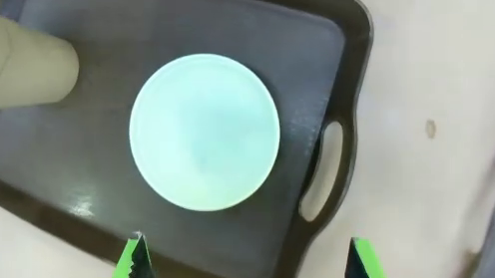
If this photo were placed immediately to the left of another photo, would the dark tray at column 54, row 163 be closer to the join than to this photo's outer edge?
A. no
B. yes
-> A
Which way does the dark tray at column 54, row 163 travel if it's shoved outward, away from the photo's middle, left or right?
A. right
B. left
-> B
